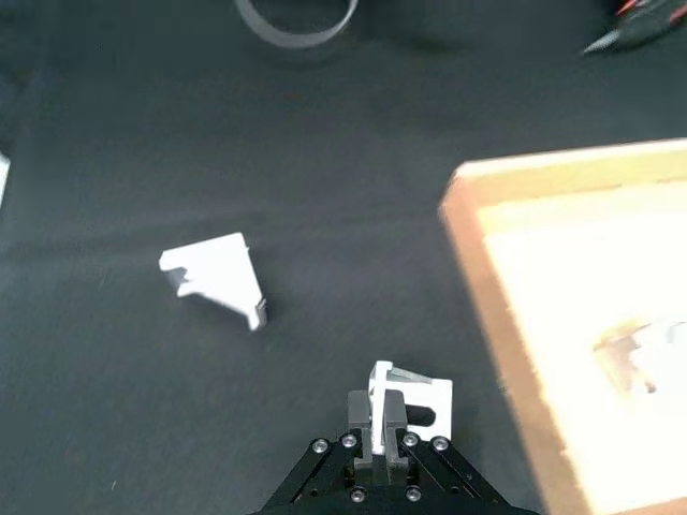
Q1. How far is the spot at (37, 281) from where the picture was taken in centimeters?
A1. 23.2 centimeters

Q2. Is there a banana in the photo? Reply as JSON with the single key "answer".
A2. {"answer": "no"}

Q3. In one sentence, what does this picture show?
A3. A black gripper holds a white bracket-like part over a dark surface, with another white part lying nearby and a cardboard-coloured box on the right.

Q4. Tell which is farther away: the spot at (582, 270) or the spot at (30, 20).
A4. the spot at (30, 20)

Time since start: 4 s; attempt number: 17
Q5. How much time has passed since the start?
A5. 4 seconds

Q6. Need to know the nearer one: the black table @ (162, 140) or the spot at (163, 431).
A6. the spot at (163, 431)

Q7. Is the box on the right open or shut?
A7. The box is open.

